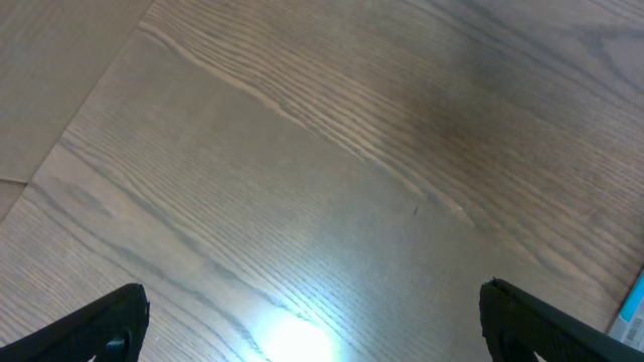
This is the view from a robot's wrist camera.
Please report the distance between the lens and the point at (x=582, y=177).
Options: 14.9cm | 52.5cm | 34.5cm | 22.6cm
34.5cm
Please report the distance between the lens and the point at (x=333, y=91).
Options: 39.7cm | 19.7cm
39.7cm
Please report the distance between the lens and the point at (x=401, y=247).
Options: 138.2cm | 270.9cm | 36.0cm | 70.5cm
36.0cm
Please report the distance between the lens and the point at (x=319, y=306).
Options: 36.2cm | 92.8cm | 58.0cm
36.2cm
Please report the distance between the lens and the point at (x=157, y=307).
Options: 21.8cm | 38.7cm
38.7cm
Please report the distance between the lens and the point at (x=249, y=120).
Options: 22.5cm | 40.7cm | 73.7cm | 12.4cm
40.7cm
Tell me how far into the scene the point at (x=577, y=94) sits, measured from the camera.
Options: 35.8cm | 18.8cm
35.8cm
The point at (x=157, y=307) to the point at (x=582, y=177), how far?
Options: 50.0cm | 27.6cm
50.0cm
